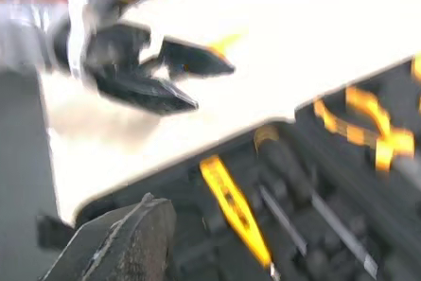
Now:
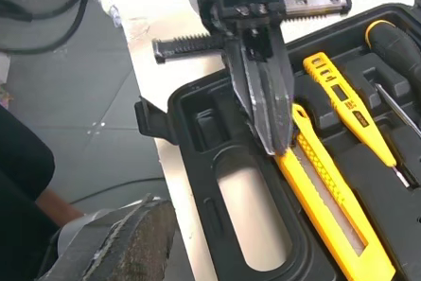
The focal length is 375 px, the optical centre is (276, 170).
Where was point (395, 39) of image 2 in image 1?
[278, 146]
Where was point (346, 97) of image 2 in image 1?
[234, 202]
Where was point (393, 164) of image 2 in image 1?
[268, 262]
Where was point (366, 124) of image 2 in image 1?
[248, 226]
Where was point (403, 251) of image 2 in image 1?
out of view
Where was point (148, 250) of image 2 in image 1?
on the gripper
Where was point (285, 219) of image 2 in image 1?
out of view
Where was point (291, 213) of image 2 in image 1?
out of view
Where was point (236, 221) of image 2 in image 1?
out of view
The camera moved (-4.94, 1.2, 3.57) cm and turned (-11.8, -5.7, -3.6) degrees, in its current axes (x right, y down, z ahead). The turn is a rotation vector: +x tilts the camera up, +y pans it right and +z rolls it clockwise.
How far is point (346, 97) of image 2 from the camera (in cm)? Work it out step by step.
Match in image 1: (234, 202)
Lens distortion: small
Without the rotation = (234, 202) rotated by (11.8, 5.7, 3.6) degrees = (272, 123)
Disparity in x = 272 - 346 = -74 px
Pixels from centre = 272 - 276 = -4 px
Depth = (focal length * move right - pixels from centre * move ahead) / disparity = (375 * (-4.94) - (-4) * 3.57) / (-74) = (-1852.5 - (-14.28)) / (-74) = -1838.22 / (-74) = 24.8 cm
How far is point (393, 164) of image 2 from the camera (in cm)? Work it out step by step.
Match in image 1: (268, 262)
Lens distortion: small
Without the rotation = (268, 262) rotated by (11.8, 5.7, 3.6) degrees = (302, 184)
Disparity in x = 302 - 393 = -91 px
Pixels from centre = 302 - 276 = 26 px
Depth = (focal length * move right - pixels from centre * move ahead) / disparity = (375 * (-4.94) - 26 * 3.57) / (-91) = (-1852.5 - 92.82) / (-91) = -1945.32 / (-91) = 21.4 cm
